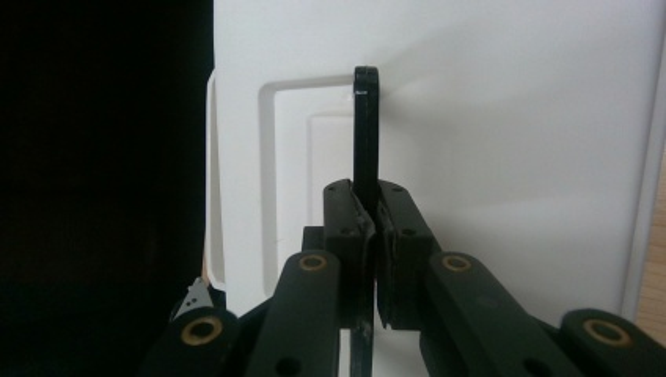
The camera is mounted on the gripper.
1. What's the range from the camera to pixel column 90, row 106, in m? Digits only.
0.953
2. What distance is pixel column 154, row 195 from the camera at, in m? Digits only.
1.134
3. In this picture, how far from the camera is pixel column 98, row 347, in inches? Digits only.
40.7
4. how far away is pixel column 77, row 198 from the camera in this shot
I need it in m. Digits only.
0.986
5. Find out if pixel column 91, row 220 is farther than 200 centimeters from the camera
no
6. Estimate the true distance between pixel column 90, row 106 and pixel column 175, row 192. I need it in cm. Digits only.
36.0
